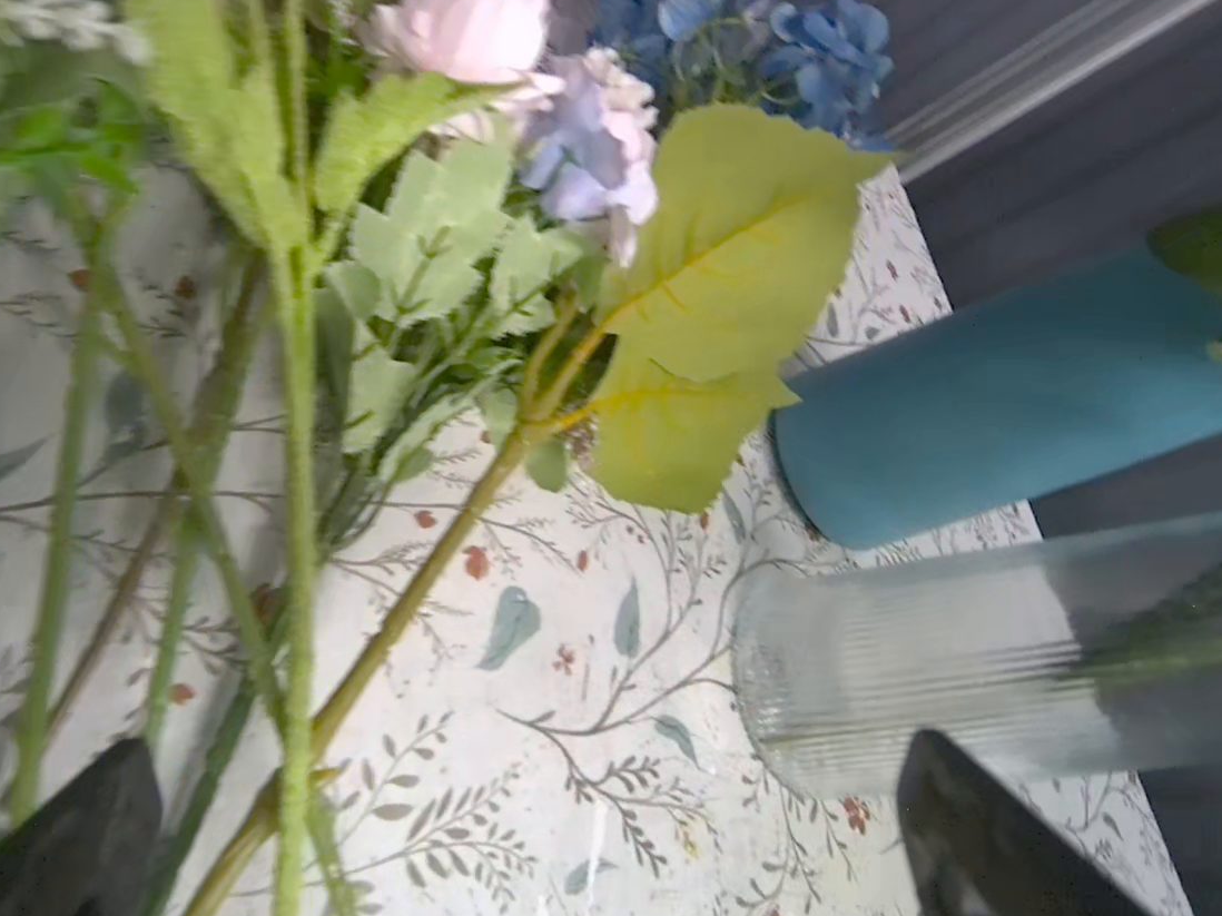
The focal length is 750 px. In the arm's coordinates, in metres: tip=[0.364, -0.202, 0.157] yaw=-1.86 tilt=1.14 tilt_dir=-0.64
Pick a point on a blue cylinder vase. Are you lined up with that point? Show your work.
Blue cylinder vase: pixel (1041, 397)
Spot straight below the gripper: (190, 814)
Offset right in the picture ~ 0.288 m
Offset up in the picture ~ 0.145 m
Picture right, in the arm's axes = (cos(yaw), sin(yaw)) = (cos(-1.86), sin(-1.86)) = (-0.285, -0.958)
Picture up, in the arm's axes = (-sin(yaw), cos(yaw)) = (0.958, -0.285)
Move = offset right * picture right + offset up * picture up = 0.288 * (-0.285, -0.958) + 0.145 * (0.958, -0.285) = (0.057, -0.317) m
New position = tip + move = (0.364, -0.202) + (0.057, -0.317) = (0.421, -0.519) m
Distance to move = sqrt(0.057**2 + (-0.317)**2) = 0.322 m
Lined up (within 0.02 m)? 0.322 >= 0.02, so no
